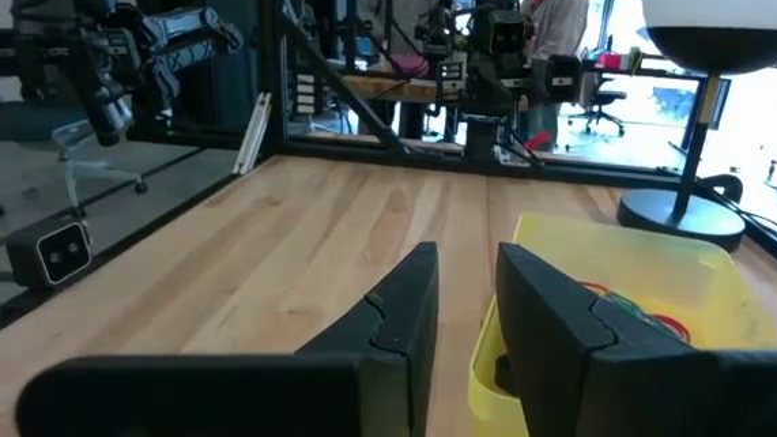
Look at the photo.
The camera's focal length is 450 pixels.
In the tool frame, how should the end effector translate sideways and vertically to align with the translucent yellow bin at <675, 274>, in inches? It's 8.7 in to the right and 6.6 in down in the gripper's frame.
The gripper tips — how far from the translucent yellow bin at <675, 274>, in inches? Roughly 15.3 in.
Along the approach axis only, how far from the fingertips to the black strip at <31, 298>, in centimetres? 20.9 cm ahead.
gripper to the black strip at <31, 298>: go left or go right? Left, no doubt.
